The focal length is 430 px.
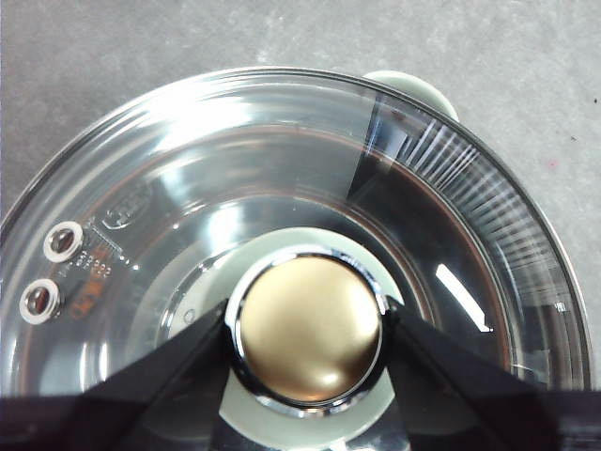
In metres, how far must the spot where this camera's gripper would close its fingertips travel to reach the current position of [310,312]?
0.023

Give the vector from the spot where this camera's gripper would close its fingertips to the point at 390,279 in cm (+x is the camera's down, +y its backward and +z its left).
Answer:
(-0.8, -2.0, -3.0)

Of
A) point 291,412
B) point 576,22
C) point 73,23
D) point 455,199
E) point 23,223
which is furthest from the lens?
point 576,22

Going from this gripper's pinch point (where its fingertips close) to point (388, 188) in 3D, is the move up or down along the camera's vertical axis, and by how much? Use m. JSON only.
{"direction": "up", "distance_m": 0.045}

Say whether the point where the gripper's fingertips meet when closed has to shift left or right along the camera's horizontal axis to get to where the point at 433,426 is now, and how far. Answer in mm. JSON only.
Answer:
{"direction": "right", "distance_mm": 28}

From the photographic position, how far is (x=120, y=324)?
0.611 feet

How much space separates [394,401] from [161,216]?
125 mm

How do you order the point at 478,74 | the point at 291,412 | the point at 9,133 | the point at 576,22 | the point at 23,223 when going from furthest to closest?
the point at 576,22
the point at 478,74
the point at 9,133
the point at 23,223
the point at 291,412

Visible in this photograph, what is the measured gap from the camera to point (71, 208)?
174 millimetres

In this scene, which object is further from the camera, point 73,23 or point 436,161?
point 73,23

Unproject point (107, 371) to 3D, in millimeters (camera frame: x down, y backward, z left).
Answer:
(61, -181, 84)

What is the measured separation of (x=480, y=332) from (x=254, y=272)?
0.128 metres

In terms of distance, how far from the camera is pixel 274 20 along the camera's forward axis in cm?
38.7

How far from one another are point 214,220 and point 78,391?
89 mm

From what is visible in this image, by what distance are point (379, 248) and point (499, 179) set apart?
0.201 feet

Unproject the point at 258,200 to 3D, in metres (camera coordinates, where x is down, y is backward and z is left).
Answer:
(-0.012, -0.206, 0.024)

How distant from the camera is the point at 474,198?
0.191 metres

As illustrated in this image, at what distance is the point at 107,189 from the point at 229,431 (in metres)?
0.111

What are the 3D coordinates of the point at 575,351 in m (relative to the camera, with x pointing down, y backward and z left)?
(0.051, -0.172, -0.108)

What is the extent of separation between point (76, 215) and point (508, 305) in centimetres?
18.8

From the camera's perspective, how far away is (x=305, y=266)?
0.114 metres

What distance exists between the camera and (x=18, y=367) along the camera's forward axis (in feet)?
0.524

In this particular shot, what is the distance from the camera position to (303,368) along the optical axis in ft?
0.351

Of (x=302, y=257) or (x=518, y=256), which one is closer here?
(x=302, y=257)

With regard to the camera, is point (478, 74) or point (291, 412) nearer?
point (291, 412)

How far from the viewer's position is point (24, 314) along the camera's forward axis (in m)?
0.164

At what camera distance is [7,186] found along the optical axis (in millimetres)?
315
